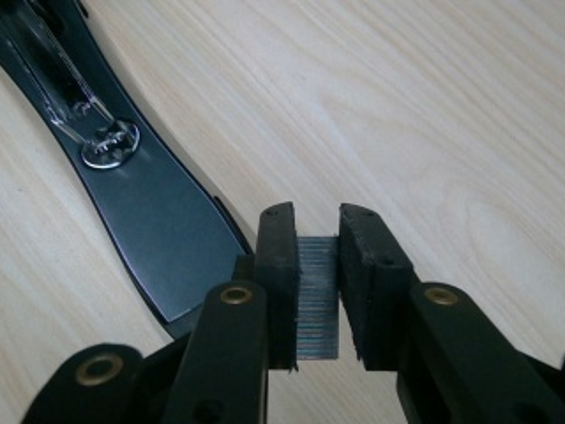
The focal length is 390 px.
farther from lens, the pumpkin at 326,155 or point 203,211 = not in frame
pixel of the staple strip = 316,294
